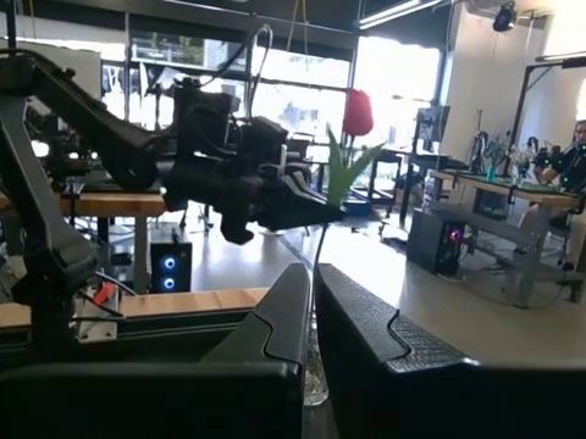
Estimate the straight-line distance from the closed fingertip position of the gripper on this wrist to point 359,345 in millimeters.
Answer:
43

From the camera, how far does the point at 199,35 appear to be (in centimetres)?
445.8

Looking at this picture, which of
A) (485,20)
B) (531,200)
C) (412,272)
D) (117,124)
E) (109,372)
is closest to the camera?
(109,372)

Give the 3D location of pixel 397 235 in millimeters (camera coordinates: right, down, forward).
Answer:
(1130, 177, 4360)

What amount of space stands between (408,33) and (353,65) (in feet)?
2.510

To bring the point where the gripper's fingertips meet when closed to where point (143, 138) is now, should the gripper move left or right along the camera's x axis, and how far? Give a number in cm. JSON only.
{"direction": "left", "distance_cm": 18.4}

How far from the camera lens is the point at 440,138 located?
160.18 inches

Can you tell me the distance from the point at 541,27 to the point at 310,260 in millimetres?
4031

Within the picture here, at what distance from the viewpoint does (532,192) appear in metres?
2.903

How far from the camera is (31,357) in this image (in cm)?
52.0

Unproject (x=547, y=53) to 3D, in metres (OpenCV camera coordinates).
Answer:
(3.031, -1.986, 4.762)

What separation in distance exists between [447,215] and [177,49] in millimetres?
3380

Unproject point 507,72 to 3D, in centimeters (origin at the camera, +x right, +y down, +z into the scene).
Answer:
(254.9, -175.3, 475.7)

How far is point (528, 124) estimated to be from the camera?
3.670 meters

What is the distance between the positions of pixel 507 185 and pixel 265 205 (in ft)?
10.379

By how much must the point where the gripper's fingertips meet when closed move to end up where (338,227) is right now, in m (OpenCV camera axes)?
(0.531, 0.074, 4.635)

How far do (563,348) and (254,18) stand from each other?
428.6 centimetres

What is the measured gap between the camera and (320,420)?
1.585 ft

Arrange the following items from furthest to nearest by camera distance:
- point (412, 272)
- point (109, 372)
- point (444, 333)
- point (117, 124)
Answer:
point (412, 272)
point (444, 333)
point (117, 124)
point (109, 372)

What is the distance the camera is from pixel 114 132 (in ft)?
1.508

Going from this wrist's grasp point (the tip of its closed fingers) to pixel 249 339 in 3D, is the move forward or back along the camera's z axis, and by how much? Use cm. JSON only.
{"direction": "back", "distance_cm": 4.5}

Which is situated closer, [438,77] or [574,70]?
[574,70]

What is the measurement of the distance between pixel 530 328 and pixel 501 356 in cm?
52.7

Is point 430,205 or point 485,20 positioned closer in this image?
point 430,205

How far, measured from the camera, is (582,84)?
3644mm

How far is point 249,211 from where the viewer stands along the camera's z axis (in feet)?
1.283
